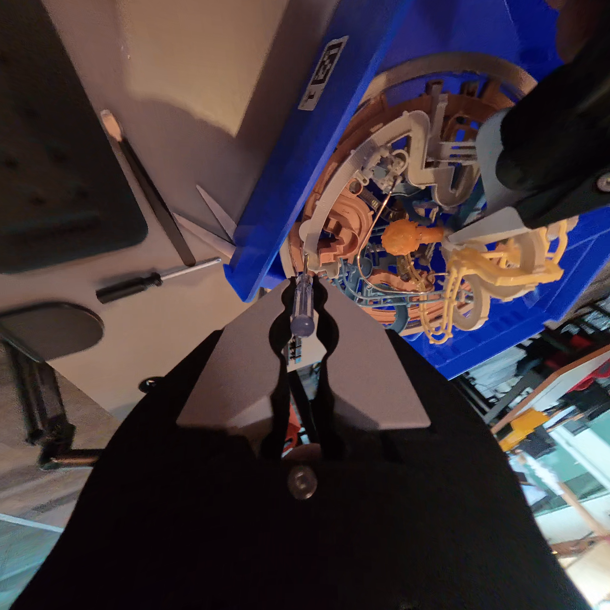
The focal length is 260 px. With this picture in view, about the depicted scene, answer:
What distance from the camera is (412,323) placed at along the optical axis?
24.3 cm

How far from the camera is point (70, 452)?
26.8 centimetres

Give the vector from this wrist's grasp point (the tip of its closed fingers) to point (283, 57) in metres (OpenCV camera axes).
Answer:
(-0.015, -0.155, 0.023)

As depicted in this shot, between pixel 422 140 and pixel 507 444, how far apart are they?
2886 millimetres

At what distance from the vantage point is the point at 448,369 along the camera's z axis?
42.7cm

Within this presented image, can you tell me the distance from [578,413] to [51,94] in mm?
4947

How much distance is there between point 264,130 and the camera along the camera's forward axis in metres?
0.20

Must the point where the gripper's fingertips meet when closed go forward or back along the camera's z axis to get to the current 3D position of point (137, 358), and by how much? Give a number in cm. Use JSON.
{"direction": "forward", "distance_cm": 13.5}

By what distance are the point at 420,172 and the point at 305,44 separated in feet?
0.40

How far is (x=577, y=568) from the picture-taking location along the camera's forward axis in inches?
163.23

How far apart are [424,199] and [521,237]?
73 mm

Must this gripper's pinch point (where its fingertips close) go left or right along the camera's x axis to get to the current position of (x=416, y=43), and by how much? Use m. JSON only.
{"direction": "right", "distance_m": 0.086}

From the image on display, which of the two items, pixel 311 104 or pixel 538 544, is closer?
pixel 538 544

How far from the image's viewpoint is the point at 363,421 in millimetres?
65

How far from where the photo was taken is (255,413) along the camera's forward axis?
67mm

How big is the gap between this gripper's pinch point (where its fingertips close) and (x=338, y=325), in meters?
0.06

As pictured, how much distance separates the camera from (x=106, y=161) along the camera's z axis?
16.7 centimetres

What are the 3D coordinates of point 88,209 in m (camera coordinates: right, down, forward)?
(-0.148, -0.065, 0.174)

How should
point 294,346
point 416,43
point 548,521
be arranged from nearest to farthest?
point 416,43 → point 294,346 → point 548,521

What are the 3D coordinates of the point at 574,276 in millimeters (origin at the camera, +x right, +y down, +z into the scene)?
(422, -44, 400)

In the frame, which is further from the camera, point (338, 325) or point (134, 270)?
point (134, 270)

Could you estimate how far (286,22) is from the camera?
16.6 cm

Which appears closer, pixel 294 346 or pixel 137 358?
pixel 137 358

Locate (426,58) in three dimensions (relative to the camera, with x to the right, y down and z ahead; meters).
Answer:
(0.066, -0.134, 0.139)

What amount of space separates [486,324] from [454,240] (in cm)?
36.6

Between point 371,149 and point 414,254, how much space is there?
0.350ft

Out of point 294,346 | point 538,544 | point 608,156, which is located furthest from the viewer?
point 294,346
